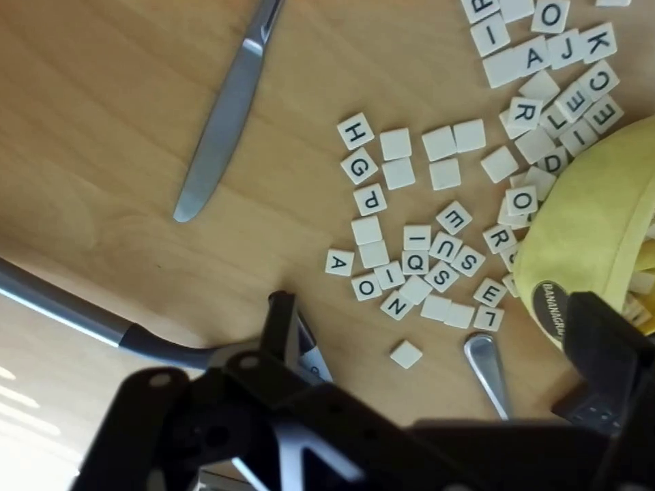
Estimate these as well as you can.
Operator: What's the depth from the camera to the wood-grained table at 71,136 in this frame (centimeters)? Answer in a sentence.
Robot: The depth of the wood-grained table at 71,136 is 34.6 cm.
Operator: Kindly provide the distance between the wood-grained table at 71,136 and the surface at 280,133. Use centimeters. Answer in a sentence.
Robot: The 3D distance between the wood-grained table at 71,136 and the surface at 280,133 comes to 14.3 cm.
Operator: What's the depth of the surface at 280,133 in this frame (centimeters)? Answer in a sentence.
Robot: The camera is separated from the surface at 280,133 by 33.2 cm.
